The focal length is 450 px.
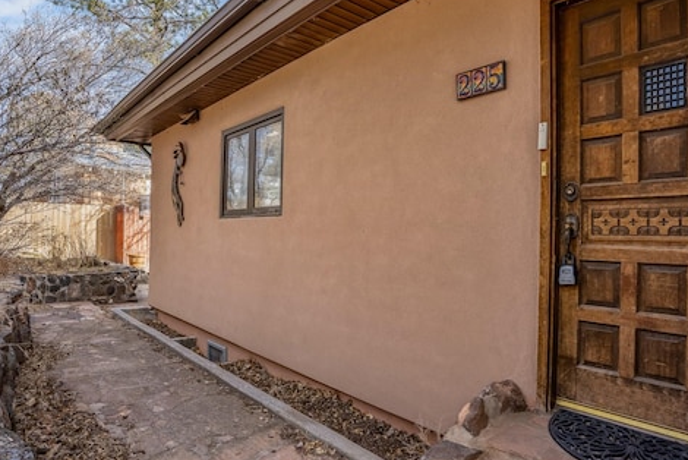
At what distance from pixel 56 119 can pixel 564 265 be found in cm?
445

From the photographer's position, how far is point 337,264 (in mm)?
3480

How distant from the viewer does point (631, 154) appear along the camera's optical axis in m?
2.01

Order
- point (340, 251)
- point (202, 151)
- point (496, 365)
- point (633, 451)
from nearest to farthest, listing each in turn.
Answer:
point (633, 451) < point (496, 365) < point (340, 251) < point (202, 151)

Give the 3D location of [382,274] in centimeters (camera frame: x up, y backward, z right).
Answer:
(-31, -308, 27)

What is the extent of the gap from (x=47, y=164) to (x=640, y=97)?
4838 millimetres

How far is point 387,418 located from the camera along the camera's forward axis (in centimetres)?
309

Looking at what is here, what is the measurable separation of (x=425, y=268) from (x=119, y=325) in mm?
5107

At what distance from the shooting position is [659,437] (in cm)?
188

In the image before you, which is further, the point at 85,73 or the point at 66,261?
the point at 66,261

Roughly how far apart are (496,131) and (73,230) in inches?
419

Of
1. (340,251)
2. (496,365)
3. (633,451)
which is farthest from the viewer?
(340,251)

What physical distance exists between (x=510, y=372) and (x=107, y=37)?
9400mm

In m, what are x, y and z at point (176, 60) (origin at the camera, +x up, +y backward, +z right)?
(1.58, -4.26, -1.57)

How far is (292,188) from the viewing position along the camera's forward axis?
401 cm

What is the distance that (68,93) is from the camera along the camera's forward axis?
17.0 feet

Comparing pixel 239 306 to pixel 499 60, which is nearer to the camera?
pixel 499 60

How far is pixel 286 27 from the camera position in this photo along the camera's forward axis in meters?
3.18

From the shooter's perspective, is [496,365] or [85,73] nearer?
[496,365]

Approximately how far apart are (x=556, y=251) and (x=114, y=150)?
1076cm

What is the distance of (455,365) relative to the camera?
102 inches

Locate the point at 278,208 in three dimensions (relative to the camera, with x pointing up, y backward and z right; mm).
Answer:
(196, -4231, -610)

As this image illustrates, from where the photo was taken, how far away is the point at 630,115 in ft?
6.65
